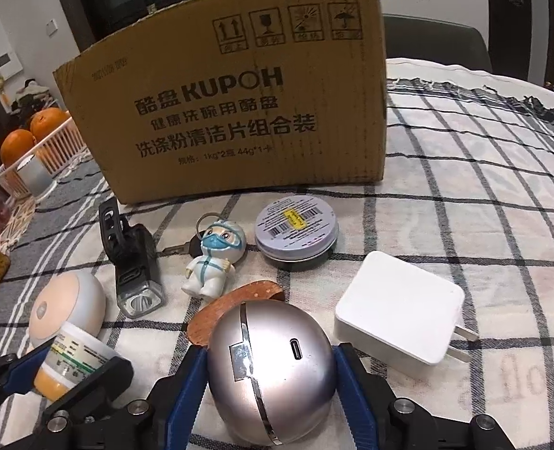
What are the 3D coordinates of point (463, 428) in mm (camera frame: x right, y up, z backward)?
(56, -56, -56)

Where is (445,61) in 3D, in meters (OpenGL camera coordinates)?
(0.396, 0.413, -0.531)

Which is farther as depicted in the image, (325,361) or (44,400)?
(44,400)

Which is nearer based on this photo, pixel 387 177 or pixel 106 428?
pixel 106 428

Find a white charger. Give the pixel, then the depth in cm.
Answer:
(399, 314), 11.3 cm

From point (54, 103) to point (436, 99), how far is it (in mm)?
1999

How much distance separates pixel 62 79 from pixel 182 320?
0.661 ft

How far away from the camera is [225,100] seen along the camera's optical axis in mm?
172

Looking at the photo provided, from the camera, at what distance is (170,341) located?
147mm

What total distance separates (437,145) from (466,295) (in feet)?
0.555

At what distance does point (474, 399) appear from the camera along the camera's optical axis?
0.094 meters

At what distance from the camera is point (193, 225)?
0.706 feet

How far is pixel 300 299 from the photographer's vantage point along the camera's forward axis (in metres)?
0.153

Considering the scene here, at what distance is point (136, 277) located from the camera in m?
0.159

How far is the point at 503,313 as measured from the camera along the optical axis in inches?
4.75

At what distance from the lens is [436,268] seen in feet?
0.495

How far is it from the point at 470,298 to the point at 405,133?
189 millimetres

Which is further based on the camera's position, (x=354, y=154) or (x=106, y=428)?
(x=354, y=154)
